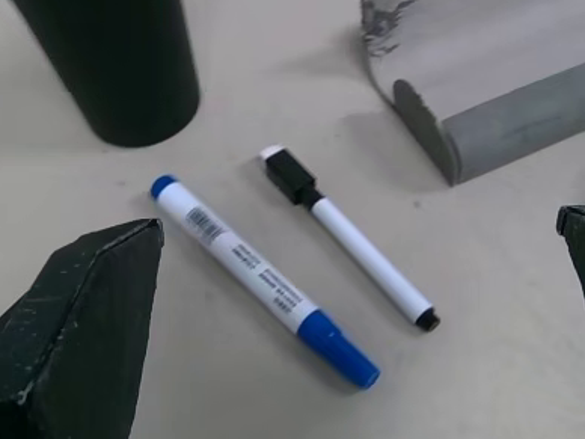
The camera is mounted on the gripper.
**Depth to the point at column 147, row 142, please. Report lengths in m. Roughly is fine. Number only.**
0.28

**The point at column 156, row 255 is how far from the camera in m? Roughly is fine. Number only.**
0.11

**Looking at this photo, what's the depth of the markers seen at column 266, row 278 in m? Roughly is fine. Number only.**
0.22

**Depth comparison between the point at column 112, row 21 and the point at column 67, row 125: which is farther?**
point at column 67, row 125

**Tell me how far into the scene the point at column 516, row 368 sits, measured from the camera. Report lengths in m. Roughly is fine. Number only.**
0.21

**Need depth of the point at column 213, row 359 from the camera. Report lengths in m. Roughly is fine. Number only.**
0.22

